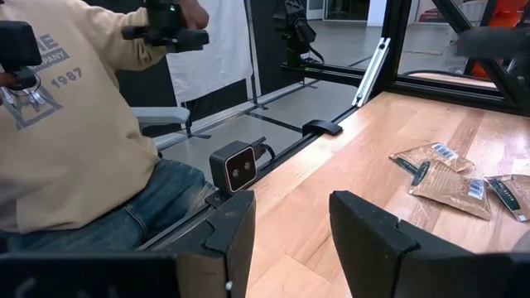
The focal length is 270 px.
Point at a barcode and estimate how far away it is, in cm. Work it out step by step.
Pixel: (445, 152)
Edges: (434, 145), (454, 158)
Apparent span = sqrt((454 - 434)^2 + (158 - 145)^2) = 24 px
True span: about 3.0 cm
Depth = focal length * true span / apparent span = 270 * 3.0 / 24 = 33.8 cm
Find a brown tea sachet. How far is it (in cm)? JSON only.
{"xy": [457, 190], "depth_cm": 28.9}
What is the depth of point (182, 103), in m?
2.097
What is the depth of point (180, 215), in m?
0.715
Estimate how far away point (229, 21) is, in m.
2.156
